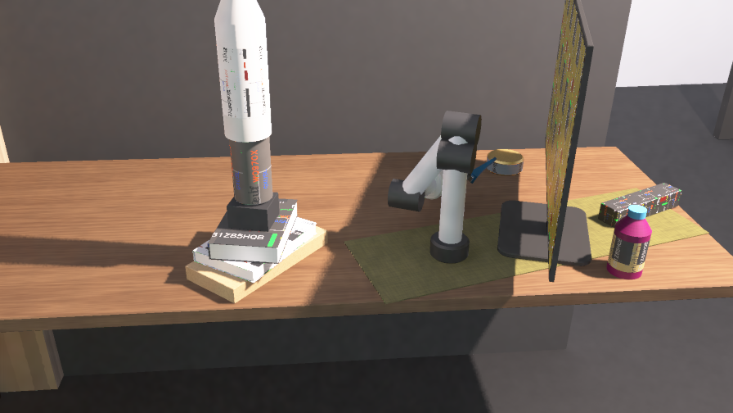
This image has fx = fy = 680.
So how much further back is the can @ 505,162 than the box @ 253,215, then (metres)?
Answer: Around 0.40 m.
How far is the point at 139,374 from me, looking through this camera (metres)?
Answer: Around 2.03 m.
Distance, the box @ 253,215 to the can @ 505,162 (metres)?
Answer: Around 0.66 m.
Range to the point at 508,242 (metres)?
Answer: Around 1.28 m.
Need depth of the point at 516,240 from the camera. (Unit: metres)
Answer: Around 1.29 m.
So how far is the point at 631,218 from the point at 139,374 (metres)?
Answer: Around 1.50 m.
If I'm looking through this camera, how far away is the point at 631,218 (metres)?
Answer: Around 1.17 m.
So how far away from us is the point at 443,183 in this picture (metres)?
Answer: Around 1.19 m.
